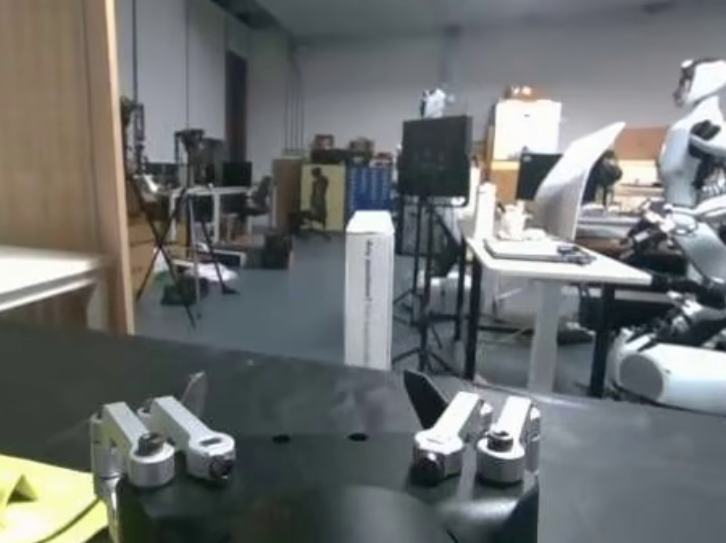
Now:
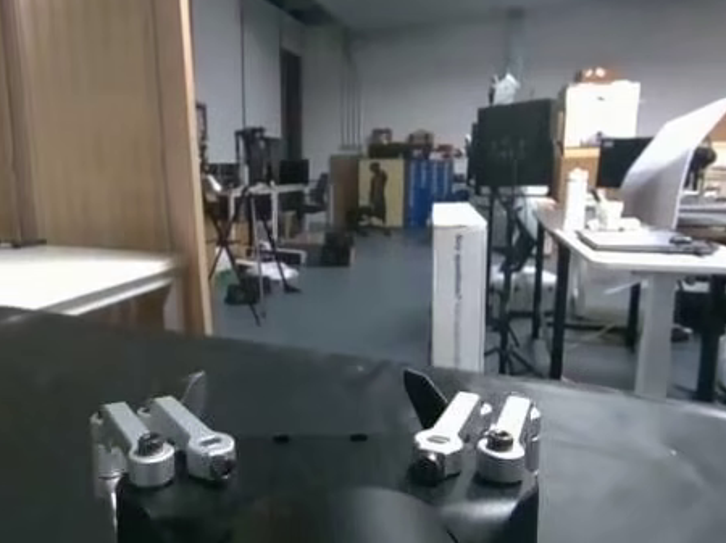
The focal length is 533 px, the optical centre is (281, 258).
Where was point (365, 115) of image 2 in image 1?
[308, 120]
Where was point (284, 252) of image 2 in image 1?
[222, 253]
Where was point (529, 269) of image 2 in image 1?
[454, 275]
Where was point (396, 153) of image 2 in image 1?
[337, 159]
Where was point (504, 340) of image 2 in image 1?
[423, 341]
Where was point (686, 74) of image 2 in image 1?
[602, 97]
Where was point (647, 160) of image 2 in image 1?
[556, 175]
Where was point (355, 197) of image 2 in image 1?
[297, 201]
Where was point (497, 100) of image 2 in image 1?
[428, 113]
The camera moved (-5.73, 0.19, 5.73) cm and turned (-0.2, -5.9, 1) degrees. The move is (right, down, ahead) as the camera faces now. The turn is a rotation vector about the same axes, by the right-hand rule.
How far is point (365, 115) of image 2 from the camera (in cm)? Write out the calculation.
Same point in image 1: (308, 120)
Lens distortion: small
With the camera's turn undone = (308, 120) rotated by (0.2, 5.9, -1) degrees = (361, 116)
Shift in x = 361 − 365 = -4 px, too small to triangulate
Depth by eye ≈ 820.9 cm
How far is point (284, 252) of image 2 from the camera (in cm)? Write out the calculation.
Same point in image 1: (222, 253)
Lens distortion: small
With the camera's turn undone = (222, 253) rotated by (0.2, 5.9, -1) degrees = (277, 252)
Shift in x = 277 − 284 = -7 px, too small to triangulate
Depth by eye ≈ 536.6 cm
